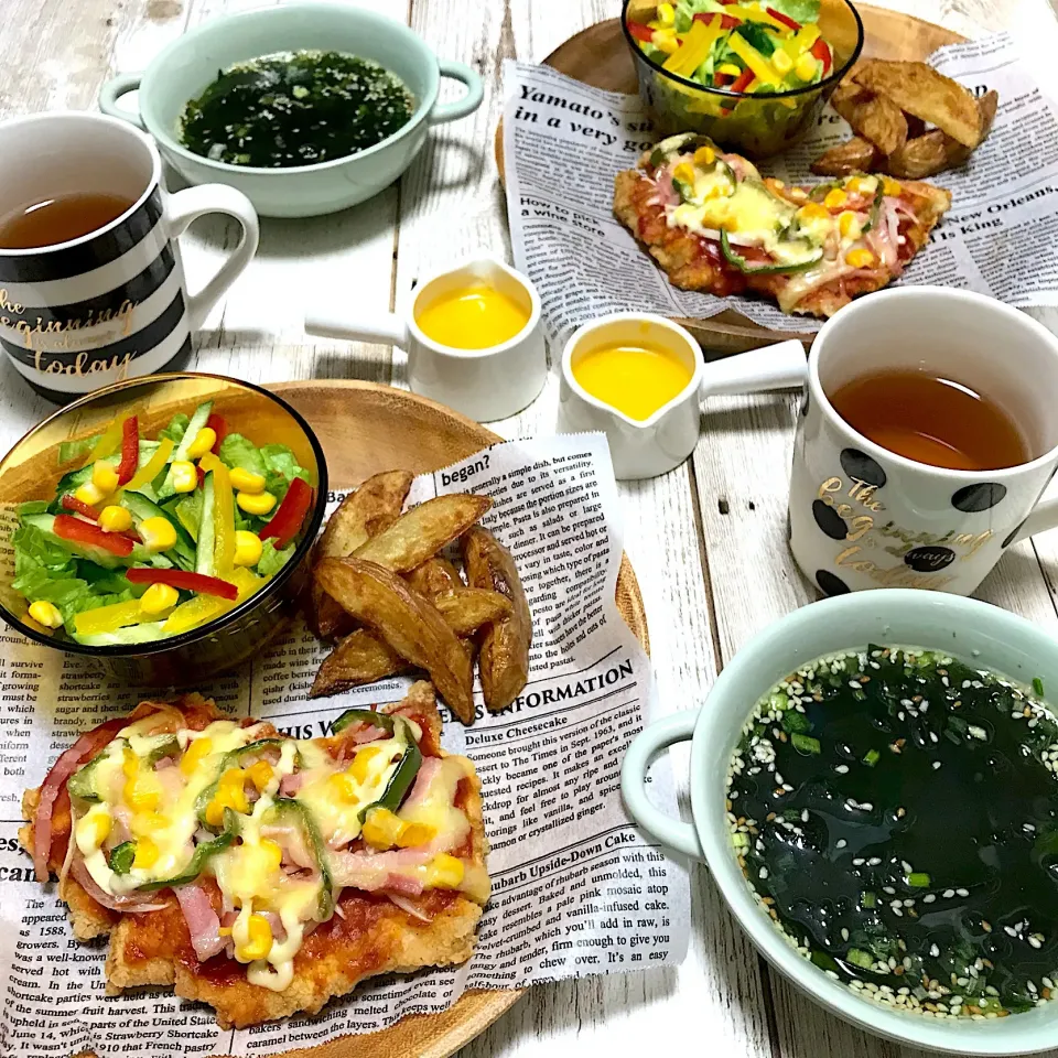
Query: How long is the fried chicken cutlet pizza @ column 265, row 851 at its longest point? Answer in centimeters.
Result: Best guess, 14 cm.
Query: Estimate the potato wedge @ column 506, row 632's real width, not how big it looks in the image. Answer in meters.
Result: That'd be about 0.02 m.
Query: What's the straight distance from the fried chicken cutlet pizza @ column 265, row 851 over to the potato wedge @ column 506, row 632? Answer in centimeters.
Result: Roughly 11 cm.
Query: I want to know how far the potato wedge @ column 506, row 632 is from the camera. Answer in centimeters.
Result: Looks like 50 cm.
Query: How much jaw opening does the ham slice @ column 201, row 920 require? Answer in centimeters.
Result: Something like 1 cm.
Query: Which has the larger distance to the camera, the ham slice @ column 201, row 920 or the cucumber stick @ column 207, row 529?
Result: The cucumber stick.
